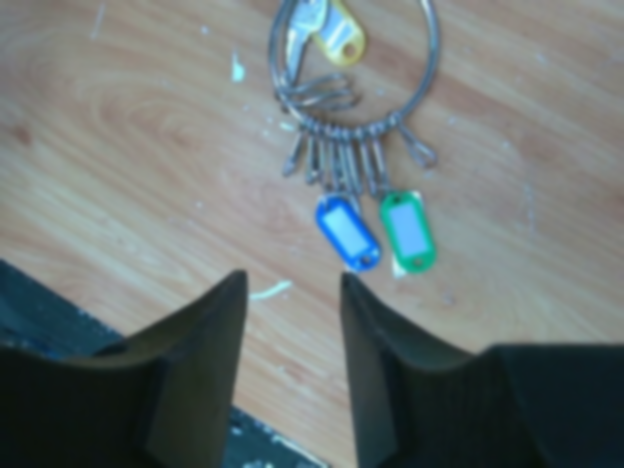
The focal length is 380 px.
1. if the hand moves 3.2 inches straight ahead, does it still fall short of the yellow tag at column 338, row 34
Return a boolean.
True
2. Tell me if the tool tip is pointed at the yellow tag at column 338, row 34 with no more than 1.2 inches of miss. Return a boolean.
False
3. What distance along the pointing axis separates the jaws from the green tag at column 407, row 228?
2.3 inches
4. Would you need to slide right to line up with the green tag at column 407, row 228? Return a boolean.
True
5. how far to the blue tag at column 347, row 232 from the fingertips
3.2 inches
